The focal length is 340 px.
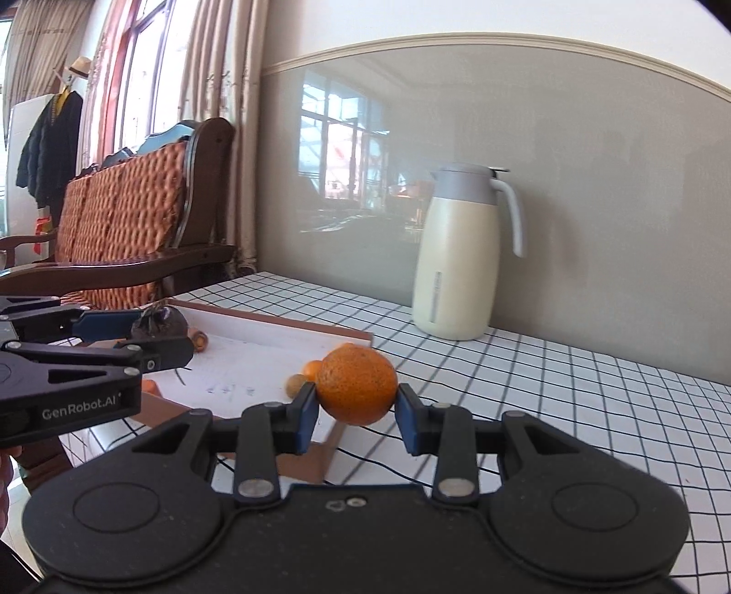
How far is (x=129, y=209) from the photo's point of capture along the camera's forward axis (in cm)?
86.5

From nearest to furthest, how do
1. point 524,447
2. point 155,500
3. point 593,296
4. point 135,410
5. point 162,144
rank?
point 155,500 → point 524,447 → point 135,410 → point 593,296 → point 162,144

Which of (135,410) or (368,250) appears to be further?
(368,250)

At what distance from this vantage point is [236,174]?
80.5 cm

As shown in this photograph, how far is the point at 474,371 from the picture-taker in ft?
1.437

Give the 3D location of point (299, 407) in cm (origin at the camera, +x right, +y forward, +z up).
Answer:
(-1.9, 10.8, -3.2)

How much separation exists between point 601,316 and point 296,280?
2.151 feet

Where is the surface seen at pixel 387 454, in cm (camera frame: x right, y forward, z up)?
(2.8, 28.5, -12.9)

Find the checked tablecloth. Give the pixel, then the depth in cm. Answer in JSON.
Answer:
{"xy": [571, 393], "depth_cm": 38.0}

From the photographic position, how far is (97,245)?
101.2 centimetres

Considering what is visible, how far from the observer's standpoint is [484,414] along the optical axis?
34.5 centimetres

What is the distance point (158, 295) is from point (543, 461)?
34.71 inches

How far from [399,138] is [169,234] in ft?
1.924

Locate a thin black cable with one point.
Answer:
(398,471)

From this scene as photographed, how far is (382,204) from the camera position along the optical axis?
68.6cm

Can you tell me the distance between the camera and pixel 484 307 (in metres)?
0.518

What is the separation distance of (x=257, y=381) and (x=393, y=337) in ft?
0.771

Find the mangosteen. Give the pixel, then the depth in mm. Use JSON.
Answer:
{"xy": [160, 323], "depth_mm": 179}

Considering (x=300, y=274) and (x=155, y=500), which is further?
(x=300, y=274)

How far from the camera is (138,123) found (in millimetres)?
1589
